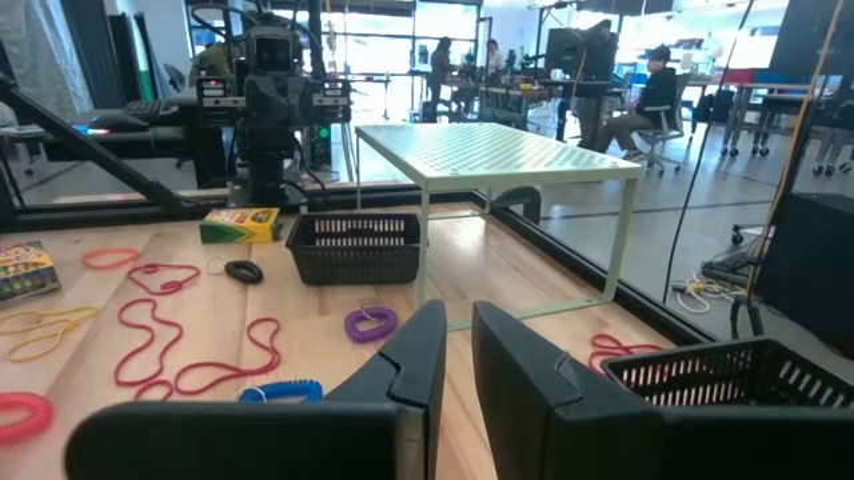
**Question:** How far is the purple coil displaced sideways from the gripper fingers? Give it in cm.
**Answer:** 5.3 cm to the left

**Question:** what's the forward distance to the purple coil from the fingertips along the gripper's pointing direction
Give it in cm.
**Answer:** 28.6 cm

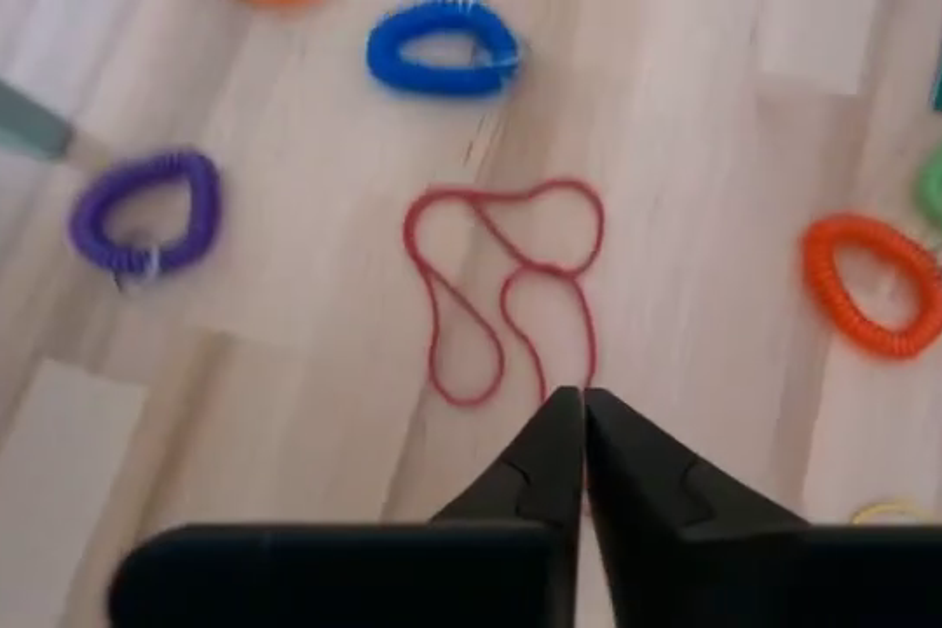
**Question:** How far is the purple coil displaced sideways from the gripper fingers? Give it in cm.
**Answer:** 16.1 cm to the left

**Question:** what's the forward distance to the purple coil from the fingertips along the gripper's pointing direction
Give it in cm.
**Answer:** 11.5 cm

